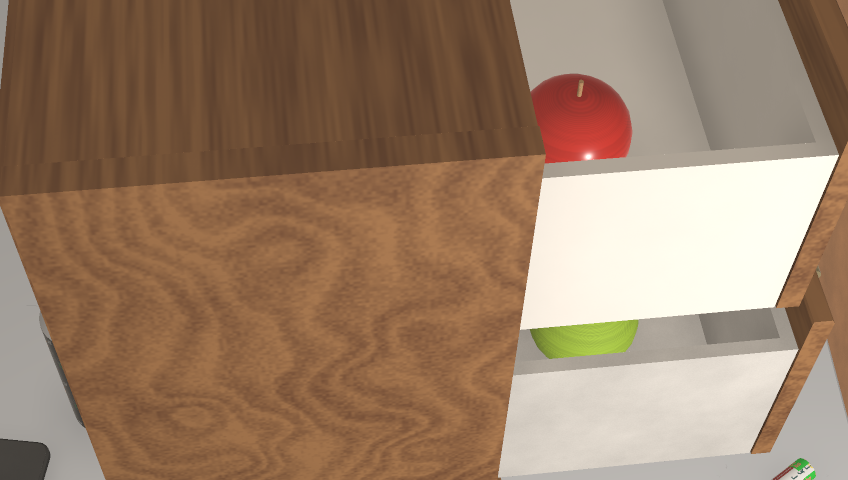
1. From the camera's point of view, is the spot at <273, 199> more than 9 in away?
(1) No
(2) Yes
2
2. For this image, determine the depth of the spot at <444, 202>.
(1) 12.6 in
(2) 20.9 in
(3) 7.6 in
(4) 4.6 in
2
3. Can you see whether the spot at <33, 443> or the spot at <423, 390> is farther from the camera?
(1) the spot at <33, 443>
(2) the spot at <423, 390>
1
4. Find the real distance, not the image one, between the spot at <273, 199> and the spot at <757, 26>.
(1) 21.9 in
(2) 10.6 in
(3) 15.2 in
2
5. Report the depth value at the spot at <757, 26>.
(1) 241.2 in
(2) 113.7 in
(3) 53.6 in
(4) 25.3 in
4
6. Is the spot at <794, 234> less than 50 in from the camera?
(1) Yes
(2) No
1
